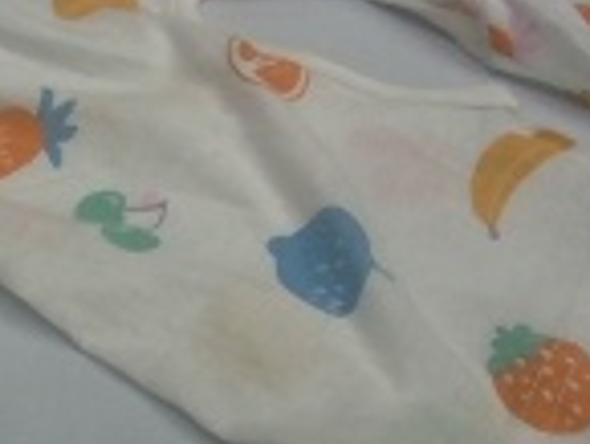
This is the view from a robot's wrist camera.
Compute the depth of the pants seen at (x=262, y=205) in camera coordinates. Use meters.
Approx. 0.223 meters.
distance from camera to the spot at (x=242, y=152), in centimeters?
Approx. 23.2 centimeters.
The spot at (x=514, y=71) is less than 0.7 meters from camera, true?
Yes.
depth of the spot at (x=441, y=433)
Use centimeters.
Approx. 18.0 centimeters.
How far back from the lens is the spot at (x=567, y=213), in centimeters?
Approx. 23.8 centimeters.
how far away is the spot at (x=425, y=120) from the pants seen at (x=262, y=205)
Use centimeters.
Approx. 6.0 centimeters.
